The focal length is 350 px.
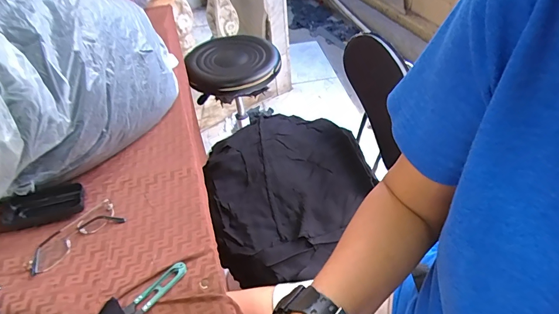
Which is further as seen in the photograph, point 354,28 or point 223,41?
point 354,28

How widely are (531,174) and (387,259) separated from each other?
14.0 centimetres

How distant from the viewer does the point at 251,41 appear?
1190 millimetres

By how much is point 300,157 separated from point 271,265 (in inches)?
9.64

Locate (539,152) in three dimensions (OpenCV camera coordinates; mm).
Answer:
(157, -3, 211)

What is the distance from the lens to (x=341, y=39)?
2157mm

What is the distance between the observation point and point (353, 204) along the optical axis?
2.144 ft

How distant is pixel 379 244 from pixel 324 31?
2096 millimetres

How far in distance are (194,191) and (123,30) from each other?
0.288 meters

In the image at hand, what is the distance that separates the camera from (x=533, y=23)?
0.188 meters

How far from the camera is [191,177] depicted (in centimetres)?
57.0

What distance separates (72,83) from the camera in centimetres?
46.0

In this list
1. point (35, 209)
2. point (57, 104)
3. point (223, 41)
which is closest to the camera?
point (57, 104)

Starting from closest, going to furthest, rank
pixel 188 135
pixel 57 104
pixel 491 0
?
pixel 491 0, pixel 57 104, pixel 188 135

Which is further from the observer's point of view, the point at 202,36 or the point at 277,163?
the point at 202,36

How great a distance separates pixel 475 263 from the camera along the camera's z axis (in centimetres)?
24.7

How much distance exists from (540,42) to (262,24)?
1436 millimetres

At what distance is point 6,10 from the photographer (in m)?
0.426

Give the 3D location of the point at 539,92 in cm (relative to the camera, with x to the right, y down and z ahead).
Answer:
(14.9, -3.7, 20.0)

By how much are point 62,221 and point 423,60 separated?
1.713 feet

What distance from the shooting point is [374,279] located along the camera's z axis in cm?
30.2

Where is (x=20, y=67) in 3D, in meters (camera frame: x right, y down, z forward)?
(-0.285, -0.098, 0.384)

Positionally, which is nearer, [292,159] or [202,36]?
[292,159]
